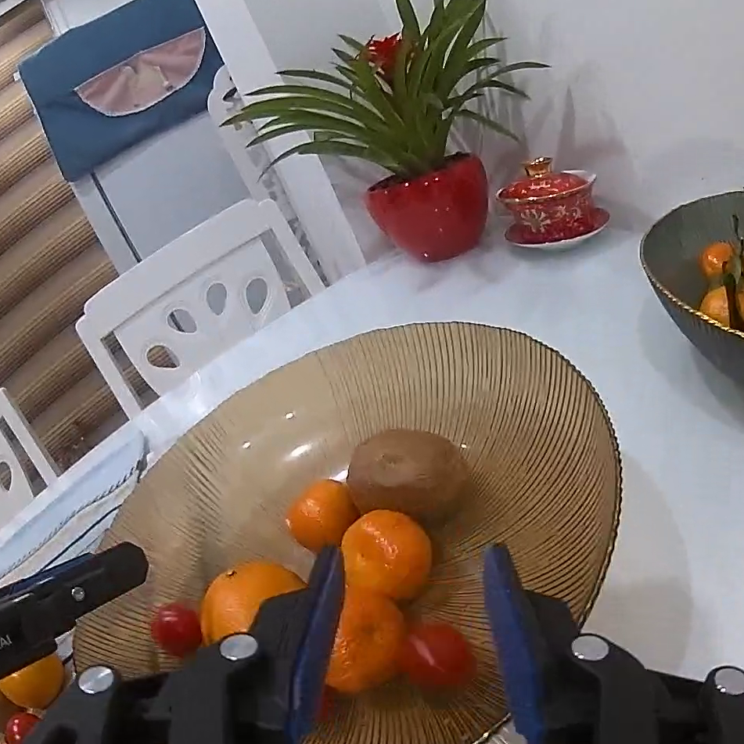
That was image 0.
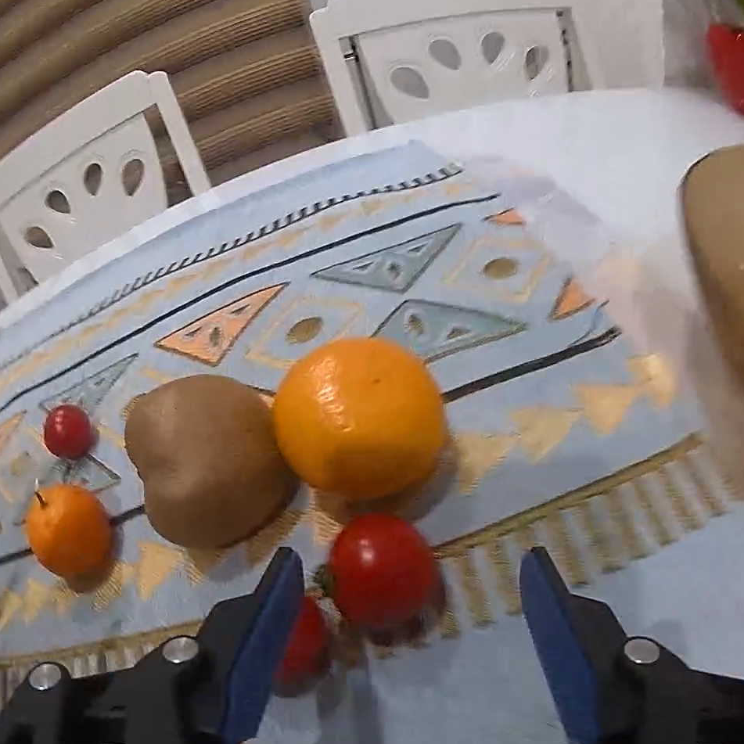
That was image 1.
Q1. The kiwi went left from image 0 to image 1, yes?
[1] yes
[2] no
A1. [1]

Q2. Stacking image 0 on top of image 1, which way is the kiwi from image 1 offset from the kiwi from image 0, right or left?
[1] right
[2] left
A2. [2]

